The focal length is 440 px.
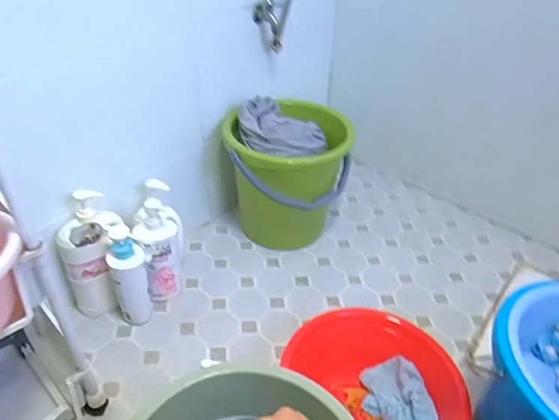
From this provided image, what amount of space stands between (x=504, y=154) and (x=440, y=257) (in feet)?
1.93

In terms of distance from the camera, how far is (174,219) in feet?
3.39

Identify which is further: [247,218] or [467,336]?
[247,218]

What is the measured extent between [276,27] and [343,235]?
0.58 m

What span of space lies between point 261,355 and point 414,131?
1.18 m

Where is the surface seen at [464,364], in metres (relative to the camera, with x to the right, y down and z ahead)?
(0.399, 0.333, 0.954)

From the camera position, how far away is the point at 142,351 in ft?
3.10

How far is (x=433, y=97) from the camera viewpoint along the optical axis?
1.59m

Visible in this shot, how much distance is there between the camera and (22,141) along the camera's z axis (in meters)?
1.00

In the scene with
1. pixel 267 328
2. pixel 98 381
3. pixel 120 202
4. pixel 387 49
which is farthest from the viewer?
pixel 387 49

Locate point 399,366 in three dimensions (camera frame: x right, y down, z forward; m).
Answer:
(0.245, 0.321, 0.906)

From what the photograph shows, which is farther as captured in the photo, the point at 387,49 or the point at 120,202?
the point at 387,49

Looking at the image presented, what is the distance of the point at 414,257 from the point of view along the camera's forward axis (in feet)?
3.99

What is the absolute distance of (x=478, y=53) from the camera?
1.29 meters

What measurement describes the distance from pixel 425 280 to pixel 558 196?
740 millimetres

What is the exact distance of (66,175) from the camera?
1.08m

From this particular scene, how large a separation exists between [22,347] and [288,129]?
2.368ft

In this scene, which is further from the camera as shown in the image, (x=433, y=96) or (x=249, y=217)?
(x=433, y=96)

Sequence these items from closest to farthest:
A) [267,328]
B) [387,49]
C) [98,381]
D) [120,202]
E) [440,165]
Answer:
[98,381]
[267,328]
[120,202]
[387,49]
[440,165]

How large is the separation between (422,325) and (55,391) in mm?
781

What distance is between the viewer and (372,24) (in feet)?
5.06

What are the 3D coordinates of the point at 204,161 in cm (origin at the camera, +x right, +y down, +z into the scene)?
(-20.2, -13.0, 118.3)

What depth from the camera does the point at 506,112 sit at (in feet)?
4.60
